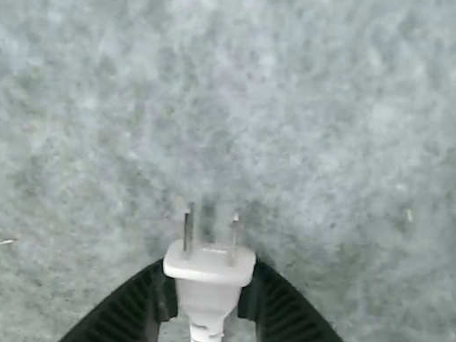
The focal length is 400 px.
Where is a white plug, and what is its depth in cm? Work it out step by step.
Position in the image: (210, 271)
Endpoints: (163, 262), (239, 295)
Apparent size = √((239 − 163)² + (295 − 262)²) = 83 px
Actual size ≈ 2.3 cm
Distance = focal length × actual size ÷ apparent size = 400 × 2.3 ÷ 83 = 11.1 cm
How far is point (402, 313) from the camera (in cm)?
11.8
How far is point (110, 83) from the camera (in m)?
0.095
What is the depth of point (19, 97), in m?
0.099
